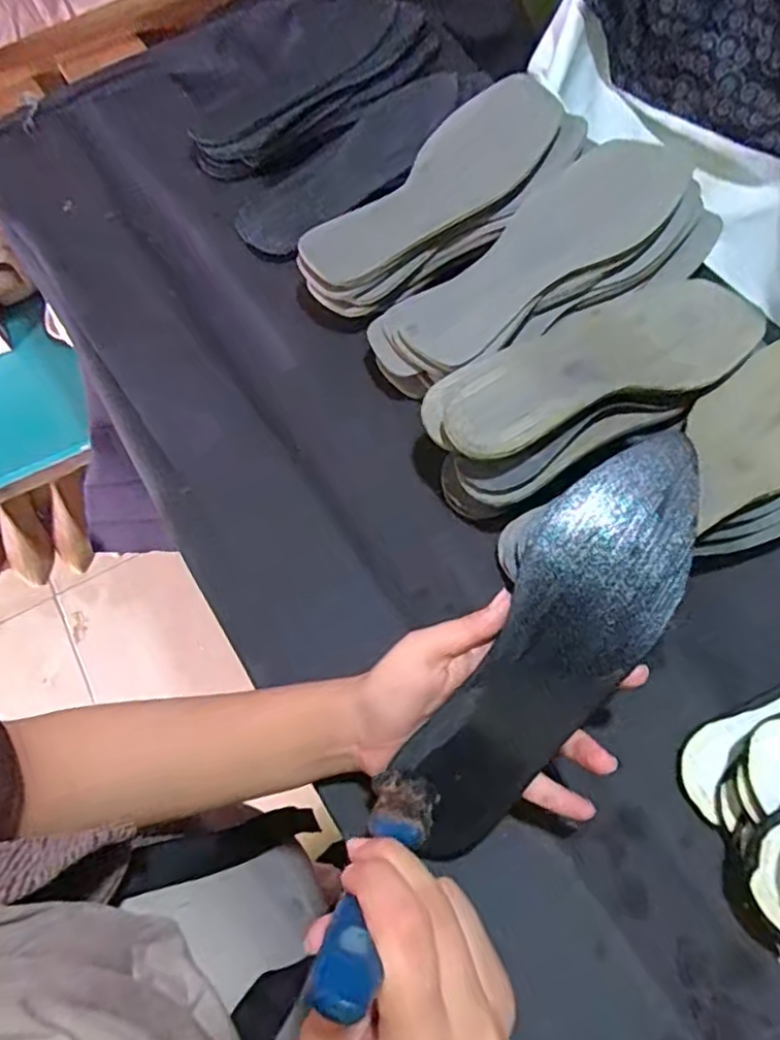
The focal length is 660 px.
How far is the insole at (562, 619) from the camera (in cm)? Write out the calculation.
Endpoints: (690, 443), (394, 776)
Physical size ~ 22.9 cm
Size in pixels = sqrt((690 - 394)**2 + (776 - 443)**2) = 446 px
Depth = focal length * physical size / size in pixels = 660 * 22.9 / 446 = 33.9 cm
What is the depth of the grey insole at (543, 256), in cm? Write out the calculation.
Endpoints: (407, 363), (670, 151)
Physical size ~ 24.1 cm
Size in pixels = sqrt((670 - 407)**2 + (363 - 151)**2) = 338 px
Depth = focal length * physical size / size in pixels = 660 * 24.1 / 338 = 47.1 cm
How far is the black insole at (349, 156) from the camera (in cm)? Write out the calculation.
Endpoints: (249, 247), (459, 89)
Physical size ~ 23.2 cm
Size in pixels = sqrt((459 - 249)**2 + (247 - 89)**2) = 263 px
Depth = focal length * physical size / size in pixels = 660 * 23.2 / 263 = 58.2 cm
